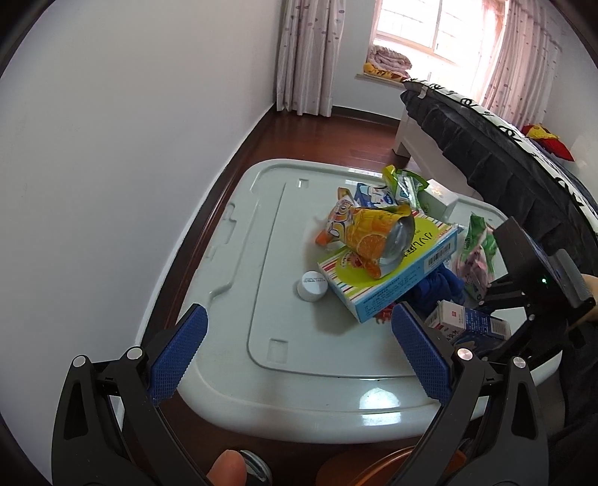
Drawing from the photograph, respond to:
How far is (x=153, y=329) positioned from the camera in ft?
1.517

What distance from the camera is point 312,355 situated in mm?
207

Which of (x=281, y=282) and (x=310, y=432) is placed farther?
(x=281, y=282)

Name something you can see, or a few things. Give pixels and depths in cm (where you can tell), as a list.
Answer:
- window [429,29]
- light-blue box [389,277]: 19.8 cm
- white bin lid [232,284]: 25.1 cm

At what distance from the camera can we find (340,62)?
1.495 metres

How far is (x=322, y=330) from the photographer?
228mm

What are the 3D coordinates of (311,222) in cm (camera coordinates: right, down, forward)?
(1.5, -3.0, 33.6)

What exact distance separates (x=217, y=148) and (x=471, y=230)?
33.80 inches

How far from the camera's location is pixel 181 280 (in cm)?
62.4

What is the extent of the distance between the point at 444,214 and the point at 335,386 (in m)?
0.295

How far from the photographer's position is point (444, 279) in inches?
8.55

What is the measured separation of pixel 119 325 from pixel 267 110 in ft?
5.564

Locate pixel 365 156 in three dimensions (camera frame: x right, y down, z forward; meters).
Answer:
(0.408, -0.551, 1.352)

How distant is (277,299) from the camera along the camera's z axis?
248mm

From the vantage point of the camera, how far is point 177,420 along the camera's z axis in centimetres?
37.5

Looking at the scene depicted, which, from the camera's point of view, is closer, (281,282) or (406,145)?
(281,282)

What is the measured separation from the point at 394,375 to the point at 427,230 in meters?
0.158

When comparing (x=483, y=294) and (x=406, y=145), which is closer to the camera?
(x=483, y=294)
